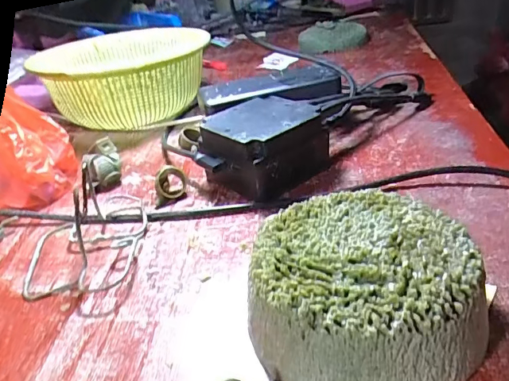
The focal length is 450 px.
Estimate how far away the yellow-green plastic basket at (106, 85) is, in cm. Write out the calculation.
Endpoints: (24, 68), (210, 41)
True size ~ 21.6 cm
Size in pixels = sqrt((210 - 24)**2 + (68 - 41)**2) = 188 px
Distance = focal length * true size / size in pixels = 450 * 21.6 / 188 = 51.7 cm
